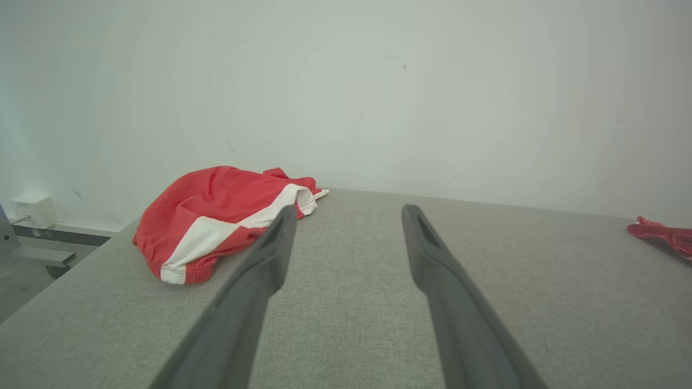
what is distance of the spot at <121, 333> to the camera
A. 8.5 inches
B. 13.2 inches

A

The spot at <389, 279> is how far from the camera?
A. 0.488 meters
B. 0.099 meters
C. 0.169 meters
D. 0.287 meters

D

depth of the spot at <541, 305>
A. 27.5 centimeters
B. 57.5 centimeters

A

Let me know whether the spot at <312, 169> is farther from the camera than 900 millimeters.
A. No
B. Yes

A

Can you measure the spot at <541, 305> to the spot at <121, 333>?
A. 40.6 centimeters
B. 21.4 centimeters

A

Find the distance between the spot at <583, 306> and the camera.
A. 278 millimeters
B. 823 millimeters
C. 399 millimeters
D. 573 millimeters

A

